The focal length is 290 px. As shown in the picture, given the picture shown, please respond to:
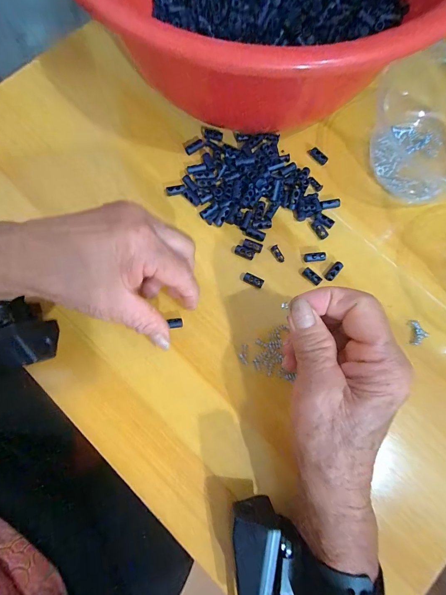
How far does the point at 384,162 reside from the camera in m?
0.30

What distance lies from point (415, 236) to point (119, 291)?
27.6cm

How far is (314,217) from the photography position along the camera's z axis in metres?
0.28

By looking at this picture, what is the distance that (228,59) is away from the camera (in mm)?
184

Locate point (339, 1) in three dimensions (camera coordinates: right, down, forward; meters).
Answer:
(0.108, -0.273, 0.295)

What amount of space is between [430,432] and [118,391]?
0.27 metres

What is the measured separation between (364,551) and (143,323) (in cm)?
19.3

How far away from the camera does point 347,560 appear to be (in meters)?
0.15

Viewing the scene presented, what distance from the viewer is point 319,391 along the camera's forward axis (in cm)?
15.4

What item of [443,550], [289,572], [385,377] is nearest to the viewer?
[385,377]

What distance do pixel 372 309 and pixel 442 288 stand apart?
162mm

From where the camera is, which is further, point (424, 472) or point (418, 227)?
point (418, 227)

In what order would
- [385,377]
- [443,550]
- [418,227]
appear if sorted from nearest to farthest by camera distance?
[385,377] < [443,550] < [418,227]

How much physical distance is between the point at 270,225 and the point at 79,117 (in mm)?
230

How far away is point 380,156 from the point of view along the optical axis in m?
0.30

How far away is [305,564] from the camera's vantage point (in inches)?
6.59

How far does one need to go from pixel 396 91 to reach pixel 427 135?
5.2cm

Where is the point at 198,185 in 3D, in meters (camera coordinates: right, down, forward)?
(-0.024, -0.106, 0.288)

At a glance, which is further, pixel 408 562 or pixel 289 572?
pixel 408 562

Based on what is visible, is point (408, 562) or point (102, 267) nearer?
point (102, 267)

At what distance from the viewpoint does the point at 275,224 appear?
27.9 centimetres

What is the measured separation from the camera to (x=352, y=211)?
28.9cm

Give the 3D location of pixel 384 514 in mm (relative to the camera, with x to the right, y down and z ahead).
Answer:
(136, 184, 232)
